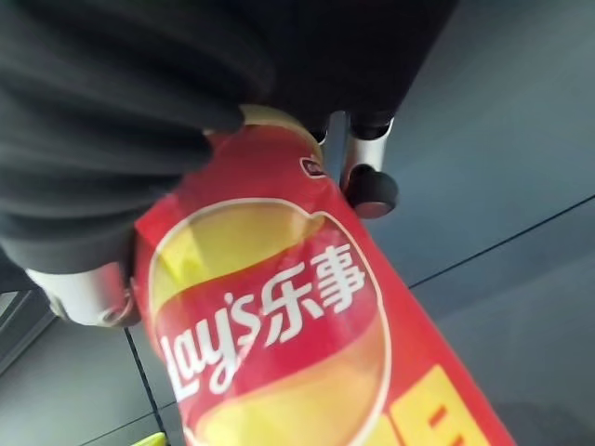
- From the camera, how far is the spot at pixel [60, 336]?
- around 63.5 centimetres
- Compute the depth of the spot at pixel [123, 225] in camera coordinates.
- around 6.9 centimetres
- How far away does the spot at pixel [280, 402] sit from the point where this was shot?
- around 6.2 centimetres
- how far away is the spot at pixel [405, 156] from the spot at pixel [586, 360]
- around 23.0 centimetres
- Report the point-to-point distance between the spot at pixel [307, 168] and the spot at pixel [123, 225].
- around 4.9 centimetres
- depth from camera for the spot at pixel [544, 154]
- around 24.9 centimetres
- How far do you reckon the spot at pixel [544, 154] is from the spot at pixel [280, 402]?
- around 31.3 centimetres
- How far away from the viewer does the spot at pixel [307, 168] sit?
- around 8.2 centimetres
